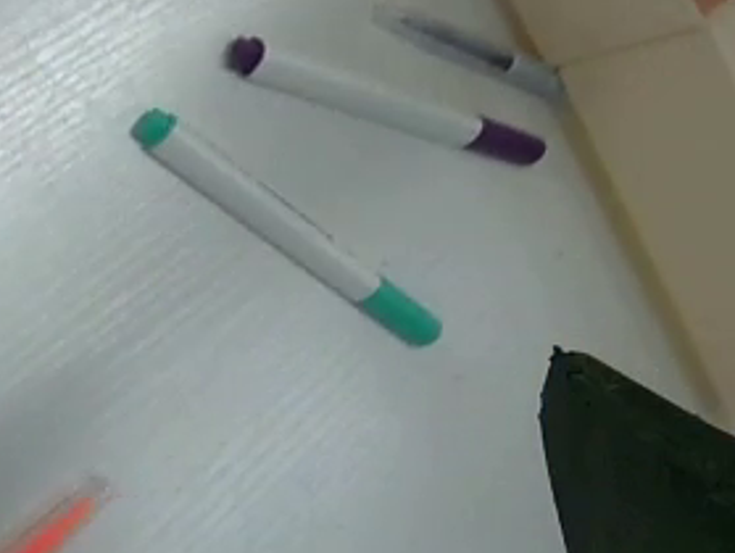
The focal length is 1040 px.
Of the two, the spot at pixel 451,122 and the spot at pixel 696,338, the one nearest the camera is the spot at pixel 451,122.
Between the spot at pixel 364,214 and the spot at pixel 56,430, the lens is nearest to the spot at pixel 56,430.
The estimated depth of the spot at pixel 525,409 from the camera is 0.38 m.
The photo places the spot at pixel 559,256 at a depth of 0.39 m.
